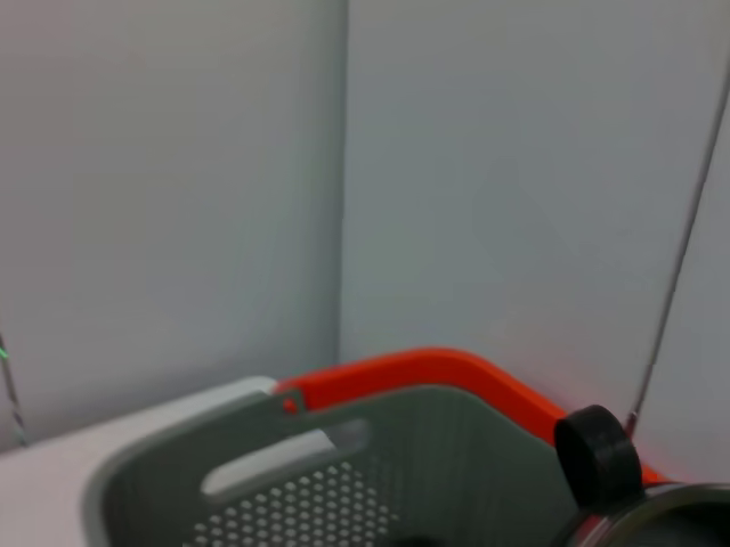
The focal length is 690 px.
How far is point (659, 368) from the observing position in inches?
14.42

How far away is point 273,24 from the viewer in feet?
2.048

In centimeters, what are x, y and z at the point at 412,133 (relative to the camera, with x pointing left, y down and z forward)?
(-3.4, -12.1, 58.3)

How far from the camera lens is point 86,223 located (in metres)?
0.620

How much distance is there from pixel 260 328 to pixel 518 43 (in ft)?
1.447

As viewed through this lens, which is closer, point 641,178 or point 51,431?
point 641,178

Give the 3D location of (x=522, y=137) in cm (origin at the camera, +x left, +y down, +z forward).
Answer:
(-10.1, -9.3, 46.2)

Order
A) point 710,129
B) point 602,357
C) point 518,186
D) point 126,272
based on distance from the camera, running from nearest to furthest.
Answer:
point 710,129 < point 602,357 < point 518,186 < point 126,272

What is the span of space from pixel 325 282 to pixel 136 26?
1.099 ft

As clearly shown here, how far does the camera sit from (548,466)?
0.410m

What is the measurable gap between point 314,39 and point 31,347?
38.8cm

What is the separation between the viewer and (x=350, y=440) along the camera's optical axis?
46.2 cm

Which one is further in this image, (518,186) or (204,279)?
(204,279)

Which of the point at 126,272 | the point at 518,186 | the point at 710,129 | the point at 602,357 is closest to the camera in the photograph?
the point at 710,129

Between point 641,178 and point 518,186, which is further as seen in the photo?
point 518,186

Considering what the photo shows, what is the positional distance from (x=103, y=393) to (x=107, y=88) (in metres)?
0.307

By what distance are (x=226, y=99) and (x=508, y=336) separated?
33.9 cm

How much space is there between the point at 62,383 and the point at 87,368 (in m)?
0.026

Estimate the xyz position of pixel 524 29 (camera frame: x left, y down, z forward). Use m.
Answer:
(-0.098, -0.159, 0.446)

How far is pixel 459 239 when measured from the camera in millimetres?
545

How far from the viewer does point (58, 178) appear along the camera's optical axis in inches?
23.22

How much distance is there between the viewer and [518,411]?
16.63 inches

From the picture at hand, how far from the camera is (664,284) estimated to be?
368mm
